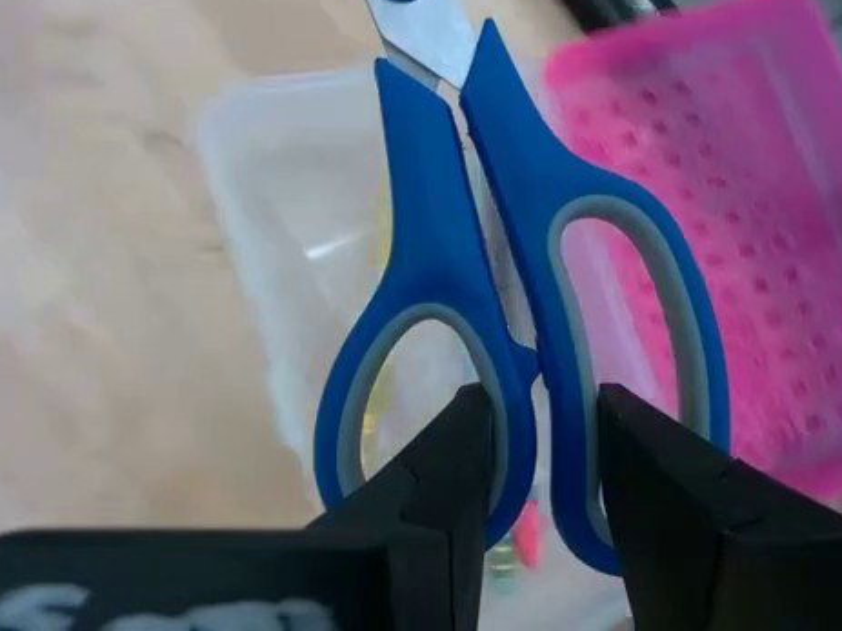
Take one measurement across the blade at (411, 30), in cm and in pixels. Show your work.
Actual span: about 1.5 cm
Edges: (383, 43), (462, 9)
Apparent span = sqrt((462 - 383)^2 + (43 - 9)^2) = 86 px
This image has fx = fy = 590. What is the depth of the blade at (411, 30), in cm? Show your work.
Depth = focal length * actual span / apparent span = 590 * 1.5 / 86 = 10.3 cm
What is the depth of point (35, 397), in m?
0.185
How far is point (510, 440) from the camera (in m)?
0.097
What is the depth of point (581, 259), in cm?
23.7
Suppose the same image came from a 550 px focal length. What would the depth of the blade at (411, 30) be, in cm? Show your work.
Depth = focal length * actual span / apparent span = 550 * 1.5 / 86 = 9.6 cm
